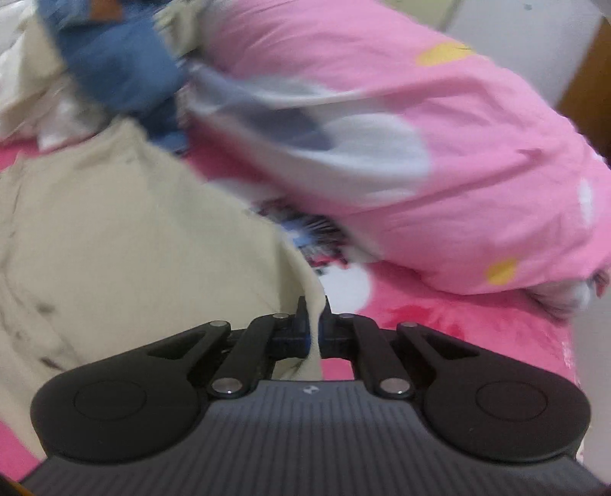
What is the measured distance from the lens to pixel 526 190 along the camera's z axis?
0.950 feet

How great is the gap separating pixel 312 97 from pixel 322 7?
12.8 cm

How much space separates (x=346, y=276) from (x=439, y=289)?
140 millimetres

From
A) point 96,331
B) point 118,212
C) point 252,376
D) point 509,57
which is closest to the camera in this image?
point 252,376

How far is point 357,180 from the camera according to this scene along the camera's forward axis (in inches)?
11.39

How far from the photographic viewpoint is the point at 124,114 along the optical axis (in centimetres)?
32.5

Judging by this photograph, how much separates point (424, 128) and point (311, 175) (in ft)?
0.434

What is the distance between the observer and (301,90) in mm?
267

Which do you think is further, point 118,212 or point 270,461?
point 118,212

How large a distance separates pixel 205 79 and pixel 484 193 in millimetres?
385

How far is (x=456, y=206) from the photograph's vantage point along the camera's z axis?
29.3cm

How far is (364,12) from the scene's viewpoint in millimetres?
254

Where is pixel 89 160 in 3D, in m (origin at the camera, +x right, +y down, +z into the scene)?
(-0.287, -0.101, 0.273)

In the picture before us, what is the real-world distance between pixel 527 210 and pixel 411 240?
0.174m

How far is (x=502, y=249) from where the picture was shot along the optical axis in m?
0.319

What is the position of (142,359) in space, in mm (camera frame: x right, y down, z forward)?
(-46, 33, 62)

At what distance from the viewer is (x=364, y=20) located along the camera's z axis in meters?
0.253

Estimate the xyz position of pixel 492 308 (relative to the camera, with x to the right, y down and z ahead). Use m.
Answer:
(0.289, 0.111, 0.378)

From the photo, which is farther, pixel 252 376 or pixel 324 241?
pixel 324 241

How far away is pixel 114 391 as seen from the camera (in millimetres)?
47

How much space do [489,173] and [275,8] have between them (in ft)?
1.061

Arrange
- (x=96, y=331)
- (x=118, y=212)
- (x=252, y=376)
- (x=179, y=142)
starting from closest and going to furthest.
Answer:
(x=252, y=376) < (x=96, y=331) < (x=118, y=212) < (x=179, y=142)

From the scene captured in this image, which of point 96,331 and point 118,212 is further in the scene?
point 118,212
